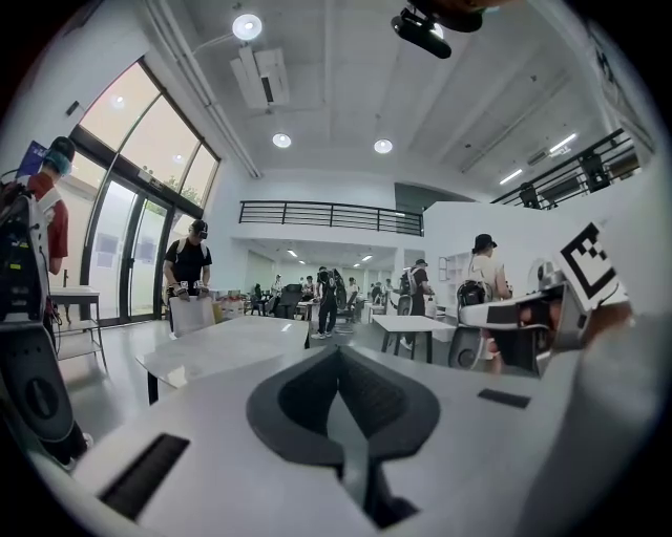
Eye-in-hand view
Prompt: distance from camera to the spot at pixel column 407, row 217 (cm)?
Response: Around 511.2 centimeters

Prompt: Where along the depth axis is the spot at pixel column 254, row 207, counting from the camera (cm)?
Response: Around 492.2 centimeters

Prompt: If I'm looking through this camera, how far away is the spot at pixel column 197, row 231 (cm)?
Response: Around 127.3 centimeters

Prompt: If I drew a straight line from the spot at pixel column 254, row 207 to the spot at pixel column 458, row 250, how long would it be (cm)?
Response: Around 618.0 centimeters

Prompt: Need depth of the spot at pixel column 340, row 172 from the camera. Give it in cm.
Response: Around 518.7 centimeters

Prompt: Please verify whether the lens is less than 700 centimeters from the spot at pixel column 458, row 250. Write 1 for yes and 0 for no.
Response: 1

